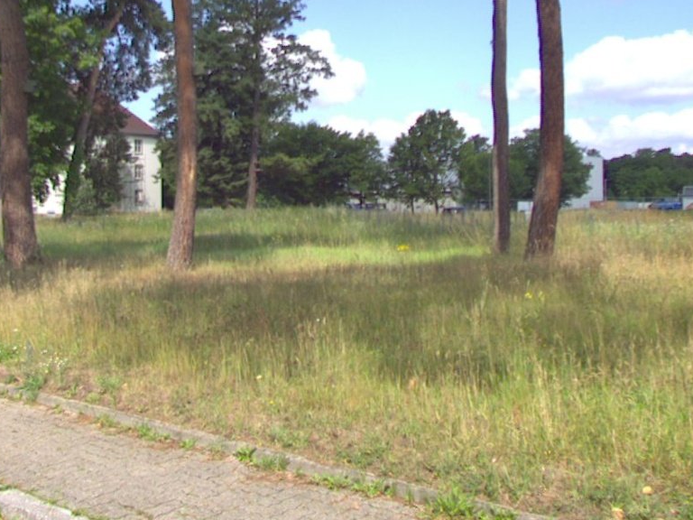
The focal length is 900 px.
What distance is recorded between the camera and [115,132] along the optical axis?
2211 inches

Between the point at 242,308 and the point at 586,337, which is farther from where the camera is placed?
the point at 242,308

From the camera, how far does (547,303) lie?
9.17m

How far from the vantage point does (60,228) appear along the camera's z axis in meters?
41.3

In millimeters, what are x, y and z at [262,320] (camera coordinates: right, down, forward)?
(-868, 580, 9079)

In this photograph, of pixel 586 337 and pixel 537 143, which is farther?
pixel 537 143

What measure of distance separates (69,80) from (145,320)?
51430 mm

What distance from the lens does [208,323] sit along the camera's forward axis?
885cm

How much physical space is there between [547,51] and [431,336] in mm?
10406

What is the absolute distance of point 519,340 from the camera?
7.50 m

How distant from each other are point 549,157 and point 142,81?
44236 millimetres

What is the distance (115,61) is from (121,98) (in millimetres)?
2617

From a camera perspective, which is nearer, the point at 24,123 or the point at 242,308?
the point at 242,308

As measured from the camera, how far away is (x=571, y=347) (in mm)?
7881

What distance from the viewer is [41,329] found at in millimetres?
8231

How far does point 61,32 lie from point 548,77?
33608 millimetres

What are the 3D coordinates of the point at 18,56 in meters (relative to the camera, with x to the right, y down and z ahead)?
(-6.72, -4.02, 17.54)

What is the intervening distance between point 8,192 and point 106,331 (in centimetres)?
1053

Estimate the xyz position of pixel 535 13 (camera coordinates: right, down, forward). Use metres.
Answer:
(3.50, -4.49, 17.15)

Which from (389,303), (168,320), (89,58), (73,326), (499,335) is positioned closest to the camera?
(499,335)

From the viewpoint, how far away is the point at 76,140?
2152 inches

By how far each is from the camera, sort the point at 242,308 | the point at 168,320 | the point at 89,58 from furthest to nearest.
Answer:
the point at 89,58 → the point at 242,308 → the point at 168,320

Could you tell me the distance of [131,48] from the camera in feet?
193
